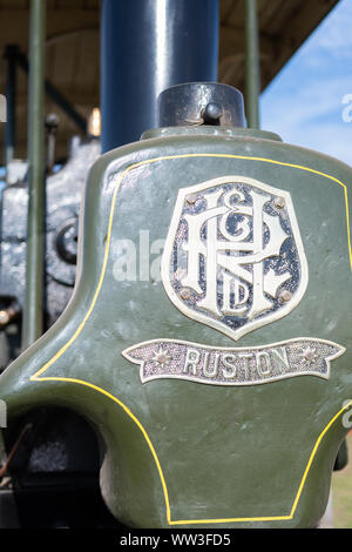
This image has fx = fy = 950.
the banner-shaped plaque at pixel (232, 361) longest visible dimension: 0.31 m
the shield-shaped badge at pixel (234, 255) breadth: 0.20 m
